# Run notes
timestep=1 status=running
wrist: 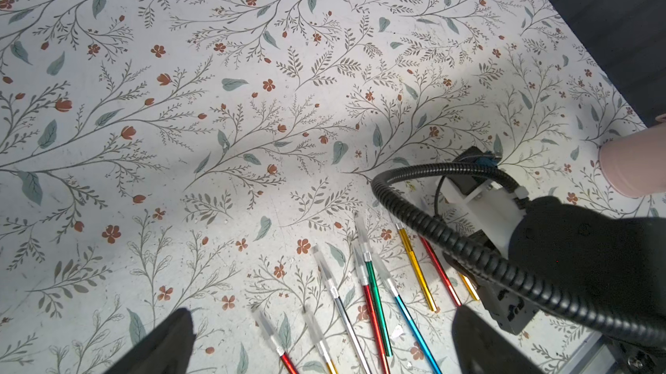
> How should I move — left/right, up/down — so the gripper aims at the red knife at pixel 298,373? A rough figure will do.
0.02 meters to the left, 0.20 meters down
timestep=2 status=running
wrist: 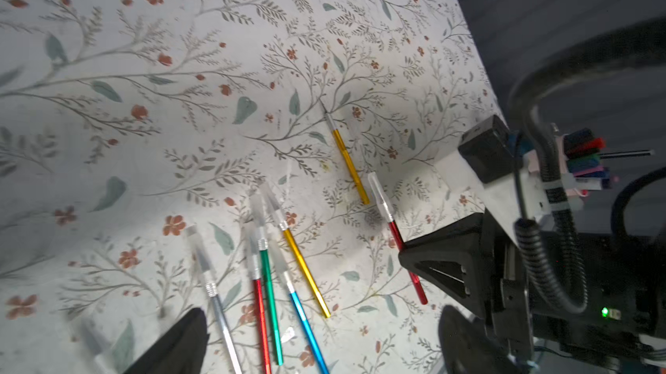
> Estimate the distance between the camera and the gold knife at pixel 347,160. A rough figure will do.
0.32 meters
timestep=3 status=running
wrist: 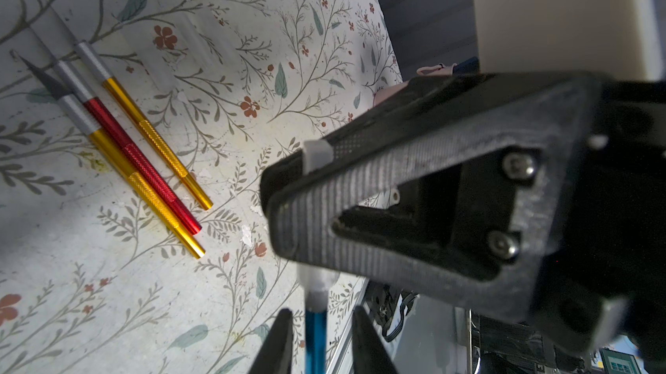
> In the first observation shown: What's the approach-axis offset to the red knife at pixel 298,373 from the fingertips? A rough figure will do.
0.09 meters
